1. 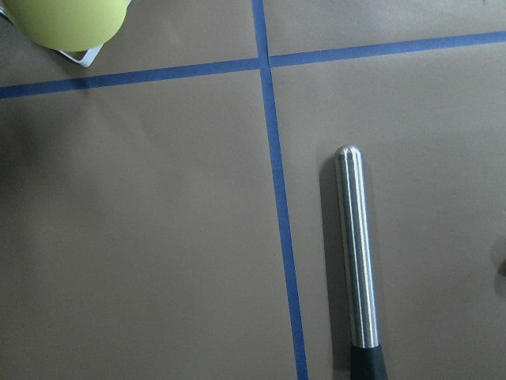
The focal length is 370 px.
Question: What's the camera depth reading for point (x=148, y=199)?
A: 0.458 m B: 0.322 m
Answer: B

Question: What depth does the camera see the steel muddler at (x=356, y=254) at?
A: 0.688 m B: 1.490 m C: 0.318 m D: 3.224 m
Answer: C

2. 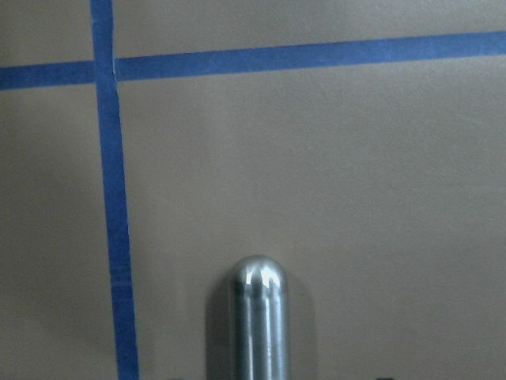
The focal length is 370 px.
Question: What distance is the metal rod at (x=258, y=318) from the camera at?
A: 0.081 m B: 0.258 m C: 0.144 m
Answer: C

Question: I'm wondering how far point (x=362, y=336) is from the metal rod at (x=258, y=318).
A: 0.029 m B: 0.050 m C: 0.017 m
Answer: B

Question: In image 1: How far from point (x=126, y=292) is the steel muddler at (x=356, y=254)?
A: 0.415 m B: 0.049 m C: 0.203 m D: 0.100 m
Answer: C

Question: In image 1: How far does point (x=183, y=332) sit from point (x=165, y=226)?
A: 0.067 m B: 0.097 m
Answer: B

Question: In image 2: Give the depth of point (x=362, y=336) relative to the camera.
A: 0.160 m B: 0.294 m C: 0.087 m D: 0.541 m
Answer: A

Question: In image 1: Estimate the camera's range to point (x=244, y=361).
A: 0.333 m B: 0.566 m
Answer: A

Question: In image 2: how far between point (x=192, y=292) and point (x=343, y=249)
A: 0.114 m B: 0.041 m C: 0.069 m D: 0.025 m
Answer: C

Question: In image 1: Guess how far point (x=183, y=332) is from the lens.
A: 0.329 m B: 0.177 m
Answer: A

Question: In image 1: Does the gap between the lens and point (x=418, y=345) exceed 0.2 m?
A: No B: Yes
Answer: B

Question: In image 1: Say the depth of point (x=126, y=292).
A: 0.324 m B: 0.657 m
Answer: A

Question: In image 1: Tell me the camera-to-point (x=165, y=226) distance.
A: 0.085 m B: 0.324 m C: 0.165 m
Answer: B

